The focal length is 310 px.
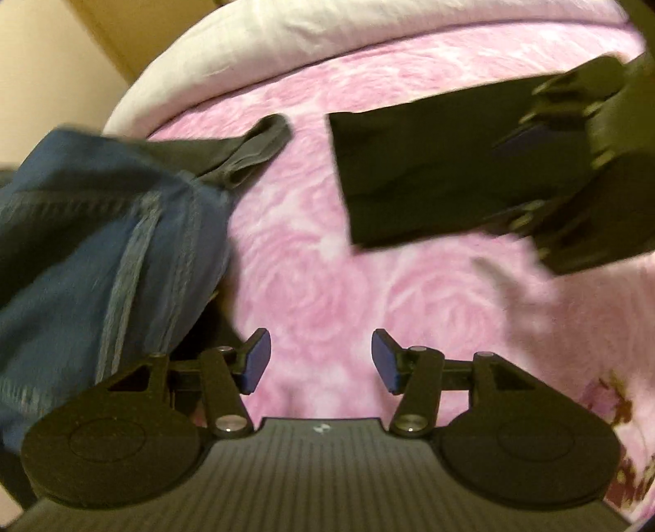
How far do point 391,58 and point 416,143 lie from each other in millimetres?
263

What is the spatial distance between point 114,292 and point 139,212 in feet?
0.184

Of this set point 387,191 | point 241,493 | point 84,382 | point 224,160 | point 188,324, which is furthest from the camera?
point 224,160

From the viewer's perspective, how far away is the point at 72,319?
12.5 centimetres

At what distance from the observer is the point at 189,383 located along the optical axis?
94 millimetres

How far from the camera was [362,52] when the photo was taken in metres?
0.465

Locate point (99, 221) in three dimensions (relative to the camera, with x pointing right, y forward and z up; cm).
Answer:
(-14.0, 14.9, 2.8)

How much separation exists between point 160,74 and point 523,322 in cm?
70.9

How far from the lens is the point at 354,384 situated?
0.200 m

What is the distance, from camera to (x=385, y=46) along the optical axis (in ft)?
1.489

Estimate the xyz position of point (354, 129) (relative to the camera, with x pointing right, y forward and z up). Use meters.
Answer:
(0.031, 0.327, 0.157)

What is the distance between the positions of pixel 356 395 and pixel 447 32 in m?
0.621

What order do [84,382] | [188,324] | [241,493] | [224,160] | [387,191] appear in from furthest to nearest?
[224,160]
[387,191]
[188,324]
[84,382]
[241,493]

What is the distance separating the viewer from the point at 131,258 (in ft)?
0.523

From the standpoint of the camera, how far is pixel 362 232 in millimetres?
259

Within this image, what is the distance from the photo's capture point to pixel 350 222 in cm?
26.8

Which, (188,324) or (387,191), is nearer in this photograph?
(188,324)

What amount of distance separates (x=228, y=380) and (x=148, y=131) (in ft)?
2.133

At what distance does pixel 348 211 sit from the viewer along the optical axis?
0.276m

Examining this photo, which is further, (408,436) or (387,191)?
(387,191)

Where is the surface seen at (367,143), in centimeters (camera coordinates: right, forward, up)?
(4.3, 31.2, 13.3)

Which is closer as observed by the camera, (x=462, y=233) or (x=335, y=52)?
(x=462, y=233)

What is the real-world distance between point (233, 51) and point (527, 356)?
24.25 inches
